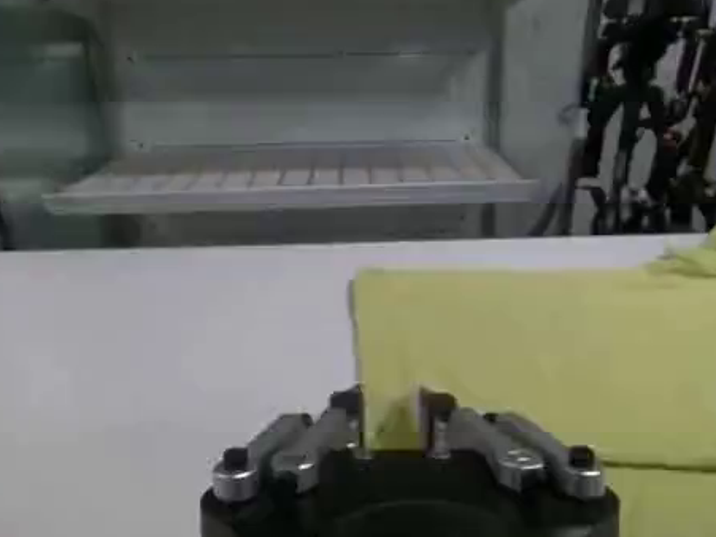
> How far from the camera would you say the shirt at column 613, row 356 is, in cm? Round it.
34 cm.
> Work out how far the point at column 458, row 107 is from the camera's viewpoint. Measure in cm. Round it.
125 cm.
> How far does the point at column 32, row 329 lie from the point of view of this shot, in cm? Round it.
38 cm.
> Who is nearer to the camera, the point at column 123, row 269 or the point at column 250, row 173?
The point at column 123, row 269.
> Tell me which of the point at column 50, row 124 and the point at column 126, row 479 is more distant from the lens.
The point at column 50, row 124.
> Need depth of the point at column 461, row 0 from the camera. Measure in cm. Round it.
117 cm.
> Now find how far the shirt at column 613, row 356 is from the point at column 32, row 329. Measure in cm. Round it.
40 cm.
